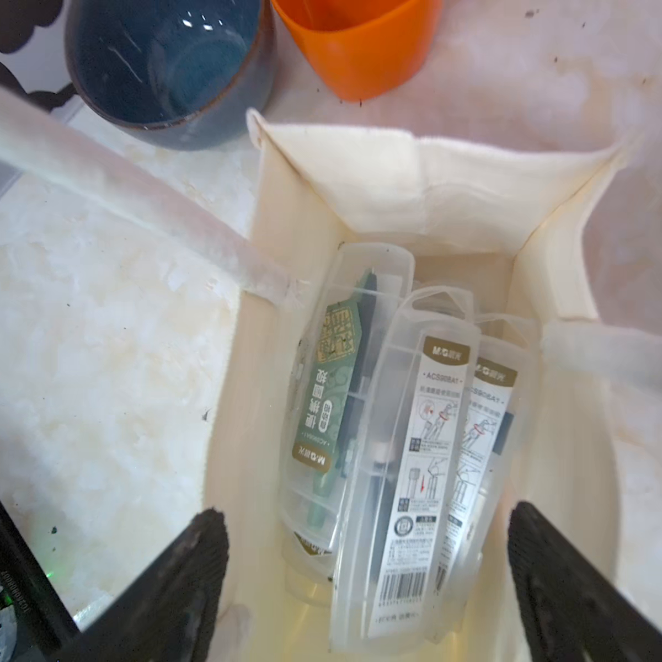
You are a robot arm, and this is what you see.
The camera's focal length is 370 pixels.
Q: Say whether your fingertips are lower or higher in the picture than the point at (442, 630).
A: The fingertips are higher in the picture.
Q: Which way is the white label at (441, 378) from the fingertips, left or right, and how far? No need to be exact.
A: 0.03 m right, roughly.
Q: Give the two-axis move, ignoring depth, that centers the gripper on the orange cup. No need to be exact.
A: That's 0.00 m left and 0.13 m up.
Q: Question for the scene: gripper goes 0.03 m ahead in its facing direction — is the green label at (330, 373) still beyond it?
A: Yes.
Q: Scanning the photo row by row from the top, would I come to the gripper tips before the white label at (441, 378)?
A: No.
